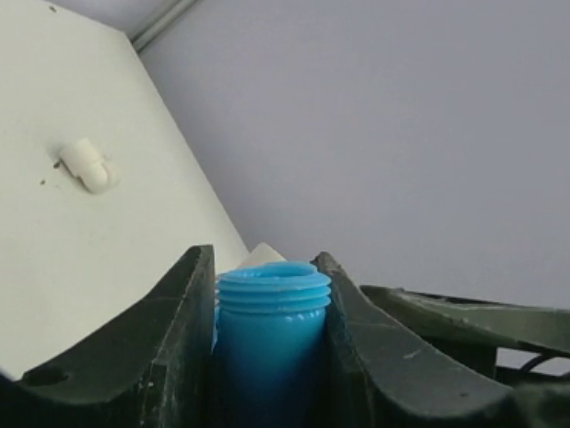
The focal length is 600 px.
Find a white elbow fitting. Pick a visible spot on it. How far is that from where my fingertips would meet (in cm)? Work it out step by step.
Where the fingertips would meet: at (259, 267), depth ≈ 14.9 cm
White elbow fitting: at (89, 166), depth ≈ 63.2 cm
Forward = object depth - fingertip depth = 63.2 - 14.9 = 48.3 cm
Right of the fingertips ≈ -17.7 cm
Down from the fingertips ≈ -4.4 cm
Distance = sqrt(forward^2 + right^2 + down^2) = sqrt(48.3^2 + (-17.7)^2 + (-4.4)^2) = 51.6 cm
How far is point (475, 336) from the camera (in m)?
0.252
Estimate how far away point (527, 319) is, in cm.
25.8
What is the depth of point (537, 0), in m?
0.789
